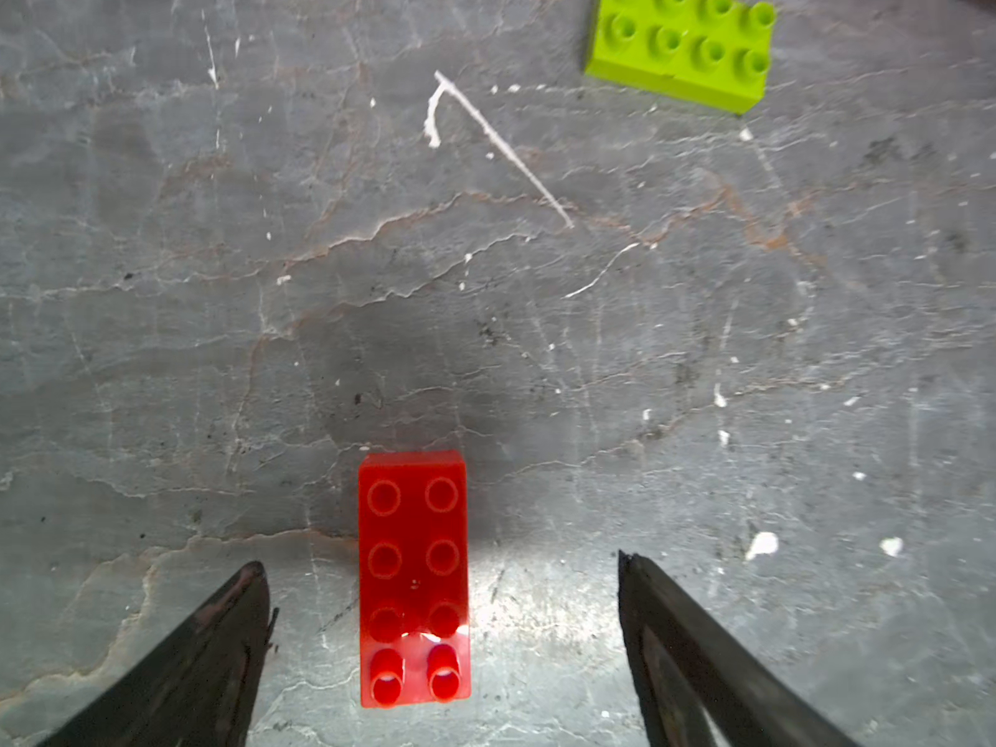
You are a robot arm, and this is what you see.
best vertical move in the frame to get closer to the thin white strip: up
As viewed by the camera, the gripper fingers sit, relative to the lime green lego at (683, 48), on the left.
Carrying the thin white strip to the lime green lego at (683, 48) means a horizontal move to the right in the frame.
